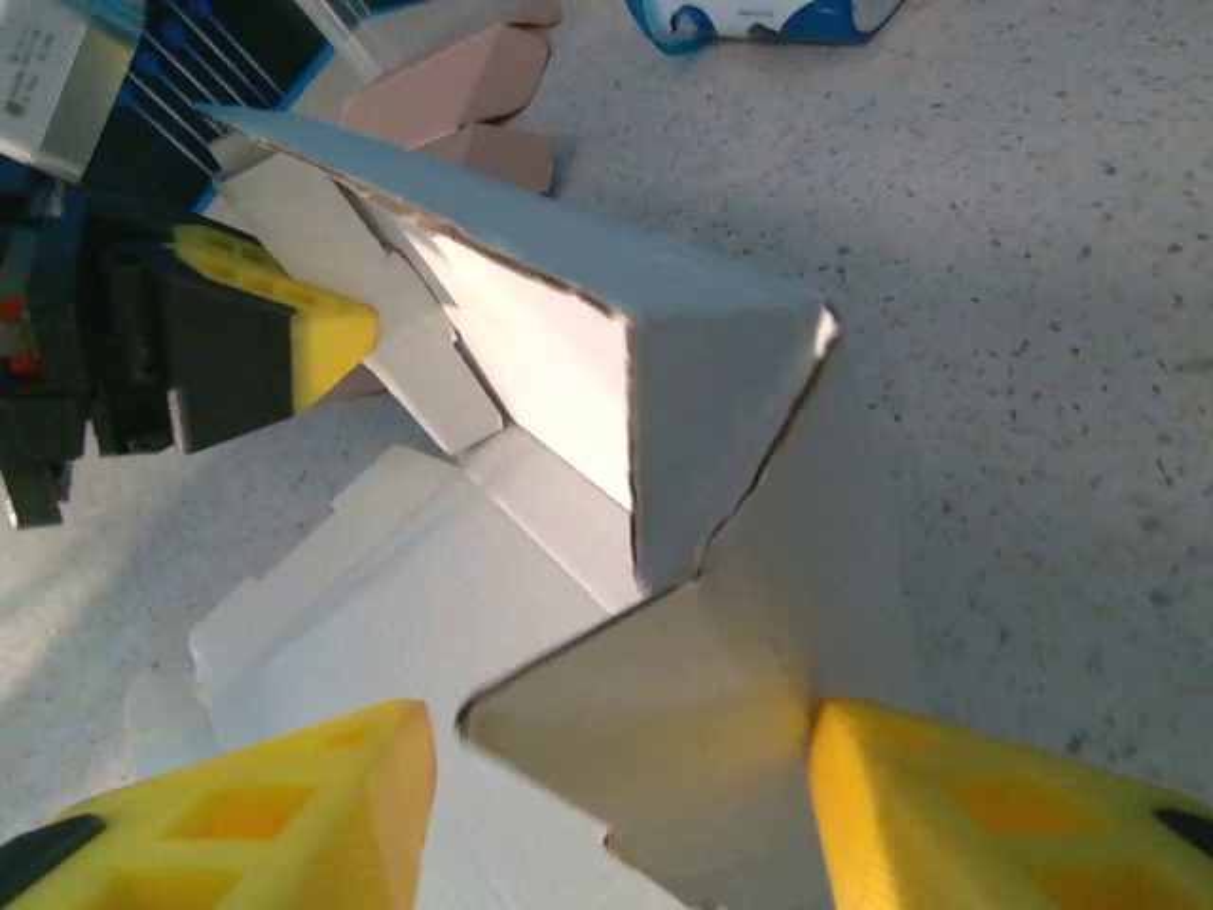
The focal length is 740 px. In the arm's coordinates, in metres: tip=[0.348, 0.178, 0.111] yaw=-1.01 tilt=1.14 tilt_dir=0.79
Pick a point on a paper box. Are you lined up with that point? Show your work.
Paper box: pixel (668, 541)
Going straight down, the gripper lands at: (620, 738)
Gap right in the image ~ 0.015 m
Gap up in the image ~ 0.014 m
Image right, in the arm's axes = (cos(yaw), sin(yaw)) = (cos(-1.01), sin(-1.01)) = (0.532, -0.847)
Image up, in the arm's axes = (-sin(yaw), cos(yaw)) = (0.847, 0.532)
Move = gap right * image right + gap up * image up = 0.015 * (0.532, -0.847) + 0.014 * (0.847, 0.532) = (0.020, -0.005) m
Target = tip + move = (0.348, 0.178) + (0.020, -0.005) = (0.368, 0.173) m
Distance to move = sqrt(0.020**2 + (-0.005)**2) = 0.021 m
Lined up (within 0.02 m)? 0.021 >= 0.02, so no
